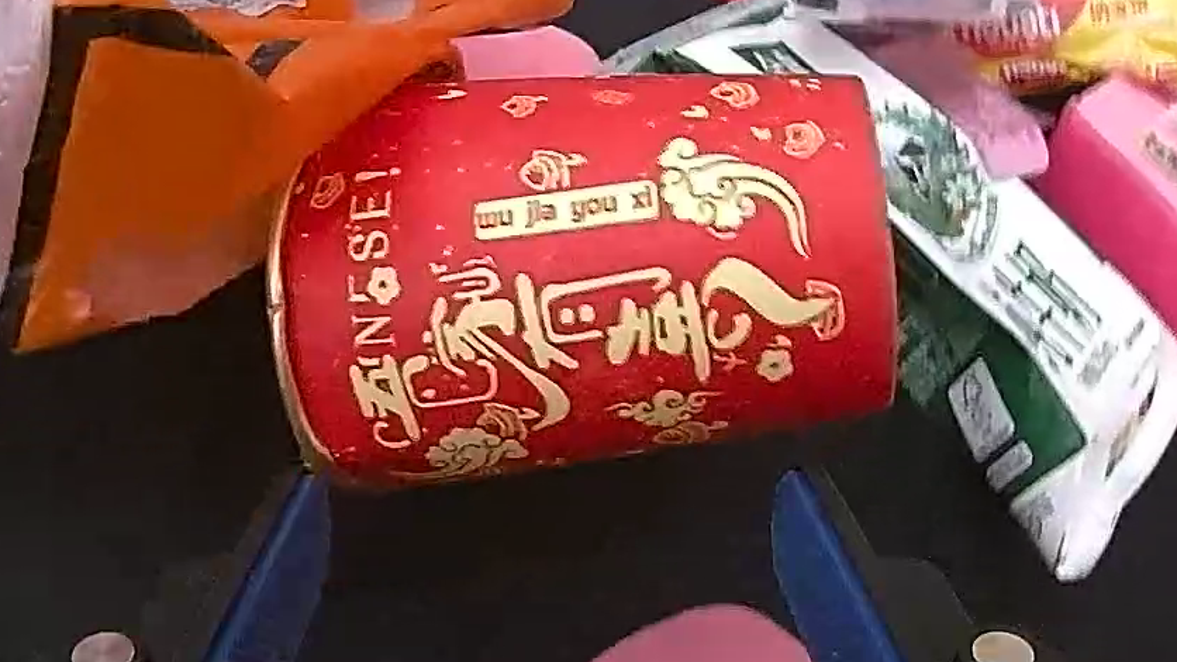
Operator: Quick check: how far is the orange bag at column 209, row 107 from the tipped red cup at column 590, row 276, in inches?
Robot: 2.2in
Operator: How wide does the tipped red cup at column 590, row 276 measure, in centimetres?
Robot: 5.8cm
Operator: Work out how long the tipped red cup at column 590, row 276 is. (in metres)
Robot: 0.087m
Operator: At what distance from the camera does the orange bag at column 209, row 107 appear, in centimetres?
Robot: 10.8cm
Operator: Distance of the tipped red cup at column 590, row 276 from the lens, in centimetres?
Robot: 11.5cm
